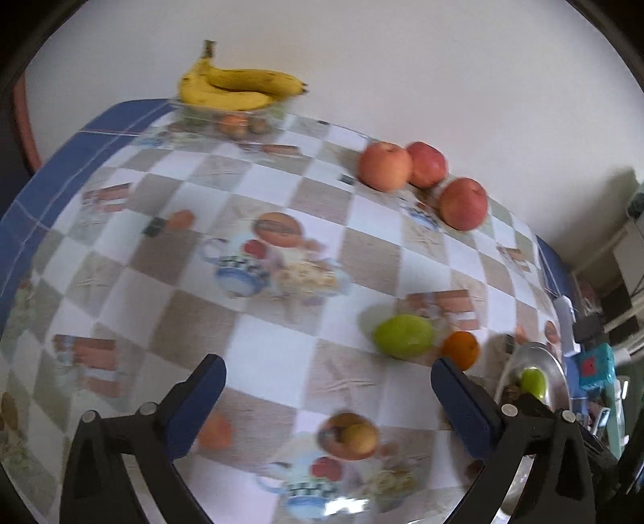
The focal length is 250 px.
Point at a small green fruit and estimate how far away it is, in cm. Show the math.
Pixel: (403, 335)
Edge pixels: (403, 314), (403, 358)
Span in the image = 358 - 314 = 44 px
True span: about 3.6 cm
Depth = focal length * true span / span in the image = 250 * 3.6 / 44 = 20.5 cm
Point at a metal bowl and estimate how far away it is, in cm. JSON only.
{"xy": [528, 355], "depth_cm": 22.7}
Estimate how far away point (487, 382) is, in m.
0.221
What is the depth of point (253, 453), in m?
0.145
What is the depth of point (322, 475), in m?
0.147
